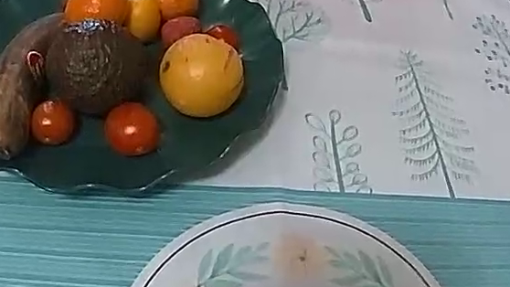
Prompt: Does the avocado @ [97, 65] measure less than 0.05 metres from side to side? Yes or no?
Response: no

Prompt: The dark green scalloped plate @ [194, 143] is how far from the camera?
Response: approximately 0.361 metres

